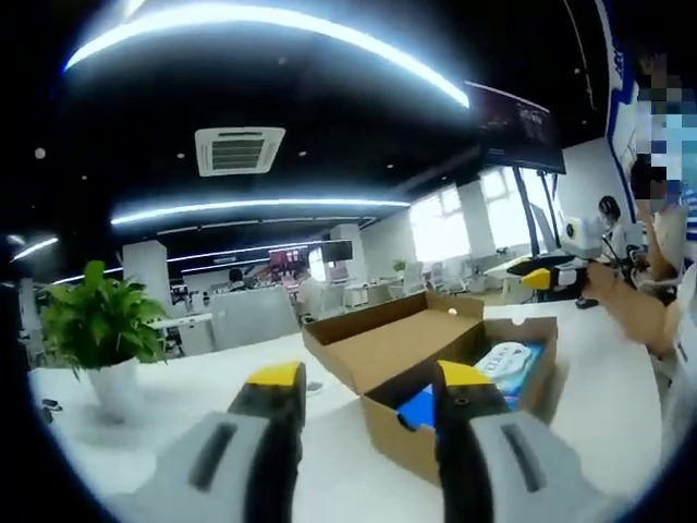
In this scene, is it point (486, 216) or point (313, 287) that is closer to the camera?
point (313, 287)

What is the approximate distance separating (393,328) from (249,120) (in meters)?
2.418

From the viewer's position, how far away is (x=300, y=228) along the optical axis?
5795mm

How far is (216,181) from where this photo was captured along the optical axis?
255.6cm

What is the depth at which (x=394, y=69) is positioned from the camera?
1.556 metres

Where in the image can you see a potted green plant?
[96,327]

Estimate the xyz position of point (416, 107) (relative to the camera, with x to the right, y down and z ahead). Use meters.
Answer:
(0.611, -1.868, 2.208)

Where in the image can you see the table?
(327, 479)

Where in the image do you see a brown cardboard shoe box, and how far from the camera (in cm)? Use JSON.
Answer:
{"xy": [392, 430], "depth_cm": 18.1}

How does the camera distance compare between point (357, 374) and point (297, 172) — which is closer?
point (357, 374)

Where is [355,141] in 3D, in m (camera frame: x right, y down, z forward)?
(-0.128, -1.641, 2.733)

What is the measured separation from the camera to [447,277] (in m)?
4.383

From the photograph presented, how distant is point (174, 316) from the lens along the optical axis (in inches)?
116.64

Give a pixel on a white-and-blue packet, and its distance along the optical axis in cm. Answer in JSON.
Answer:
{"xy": [508, 360], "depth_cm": 25.9}

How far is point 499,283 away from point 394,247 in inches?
113.53

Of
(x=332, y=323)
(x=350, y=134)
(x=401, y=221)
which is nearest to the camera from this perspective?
(x=332, y=323)

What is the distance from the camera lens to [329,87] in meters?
1.686

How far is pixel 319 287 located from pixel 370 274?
405.3 centimetres

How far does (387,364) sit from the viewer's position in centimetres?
28.4

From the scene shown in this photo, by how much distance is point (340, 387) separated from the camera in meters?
0.415

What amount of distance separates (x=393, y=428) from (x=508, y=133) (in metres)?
0.954
